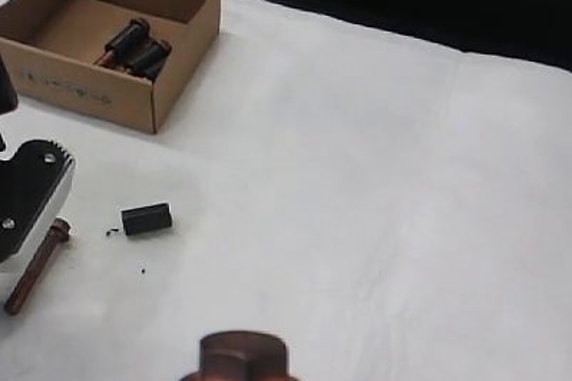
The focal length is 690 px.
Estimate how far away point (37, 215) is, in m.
0.333
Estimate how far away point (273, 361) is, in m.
0.106
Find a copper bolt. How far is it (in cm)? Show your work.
Location: (58, 239)
Endpoints: (10, 314), (66, 223)
Size in pixels = √((66 − 10)² + (314 − 223)²) = 107 px
Actual size ≈ 7.6 cm
Distance = focal length × actual size ÷ size in pixels = 690 × 7.6 ÷ 107 = 49.0 cm
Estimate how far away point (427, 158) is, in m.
0.563
